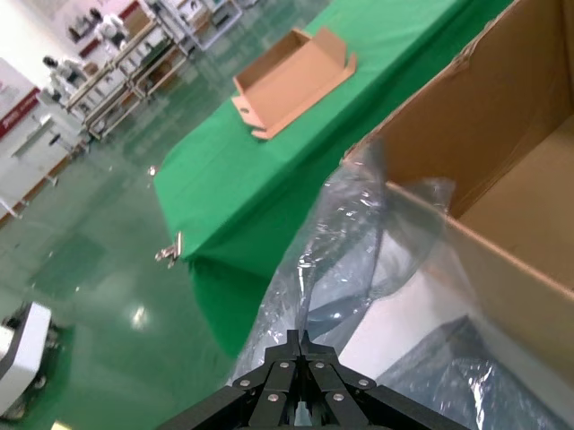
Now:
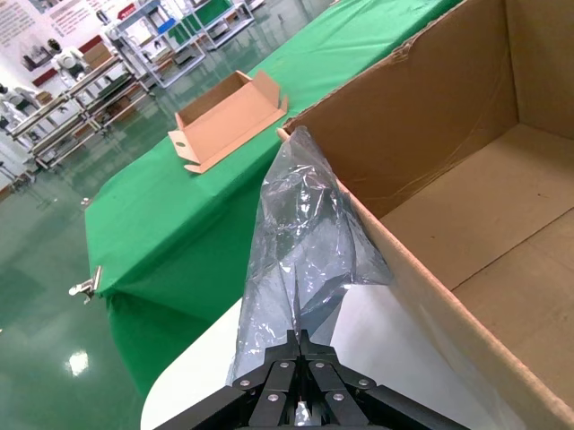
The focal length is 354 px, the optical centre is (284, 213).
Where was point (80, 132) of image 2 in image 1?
[126, 101]
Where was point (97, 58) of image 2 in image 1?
[136, 25]
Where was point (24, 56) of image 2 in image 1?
[69, 29]
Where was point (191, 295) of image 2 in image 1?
[266, 259]
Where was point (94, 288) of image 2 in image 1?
[178, 254]
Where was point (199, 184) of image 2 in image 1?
[269, 150]
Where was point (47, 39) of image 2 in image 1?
[88, 9]
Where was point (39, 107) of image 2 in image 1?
[87, 78]
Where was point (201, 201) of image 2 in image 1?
[274, 167]
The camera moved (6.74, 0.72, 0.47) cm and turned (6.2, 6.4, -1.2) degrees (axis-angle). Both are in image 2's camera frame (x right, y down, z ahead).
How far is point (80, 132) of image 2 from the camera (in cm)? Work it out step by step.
Match in image 1: (126, 101)
Lens distortion: small
Without the rotation = (126, 101) rotated by (-6.2, -6.4, 1.2) degrees = (84, 133)
Parallax in x = 84 − 80 = 4 px, too small to triangulate
Estimated depth ≈ 637.8 cm
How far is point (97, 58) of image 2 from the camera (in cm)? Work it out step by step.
Match in image 1: (136, 25)
Lens distortion: small
Without the rotation = (136, 25) rotated by (-6.2, -6.4, 1.2) degrees = (100, 60)
Parallax in x = 100 − 97 = 3 px, too small to triangulate
Estimated depth ≈ 607.9 cm
